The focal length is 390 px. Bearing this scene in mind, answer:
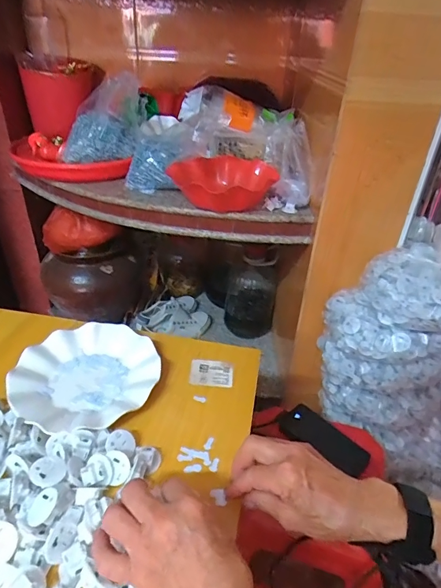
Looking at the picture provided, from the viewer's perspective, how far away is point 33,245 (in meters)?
1.243

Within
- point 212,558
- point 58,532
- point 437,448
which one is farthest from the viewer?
point 437,448

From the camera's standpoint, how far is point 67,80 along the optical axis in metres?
1.086

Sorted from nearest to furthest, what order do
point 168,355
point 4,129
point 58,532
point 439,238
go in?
point 58,532, point 168,355, point 439,238, point 4,129

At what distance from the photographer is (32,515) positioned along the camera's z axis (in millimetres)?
355

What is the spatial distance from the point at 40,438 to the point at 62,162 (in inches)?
27.07

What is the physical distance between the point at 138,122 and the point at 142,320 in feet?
1.883

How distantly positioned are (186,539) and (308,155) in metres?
0.745

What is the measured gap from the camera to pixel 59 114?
3.702 feet

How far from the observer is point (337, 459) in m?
0.710

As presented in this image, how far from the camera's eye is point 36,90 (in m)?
1.095

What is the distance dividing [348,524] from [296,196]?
2.090 feet

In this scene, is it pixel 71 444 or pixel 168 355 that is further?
pixel 168 355

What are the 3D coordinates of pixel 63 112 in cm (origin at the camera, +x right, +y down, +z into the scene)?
(-44.9, -52.0, 112.3)

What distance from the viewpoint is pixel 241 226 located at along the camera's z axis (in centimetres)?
82.1

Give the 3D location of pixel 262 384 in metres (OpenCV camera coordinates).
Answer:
(0.120, 0.256, 1.111)

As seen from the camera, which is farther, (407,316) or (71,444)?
(407,316)

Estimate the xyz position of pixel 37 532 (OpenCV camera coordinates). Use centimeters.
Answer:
(-16.2, 21.1, 34.7)

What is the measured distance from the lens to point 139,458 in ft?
1.343

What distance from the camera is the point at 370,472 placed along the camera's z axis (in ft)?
2.292

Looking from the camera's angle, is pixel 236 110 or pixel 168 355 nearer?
pixel 168 355

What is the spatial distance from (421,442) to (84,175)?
3.231ft

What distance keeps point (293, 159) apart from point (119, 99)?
0.425 metres
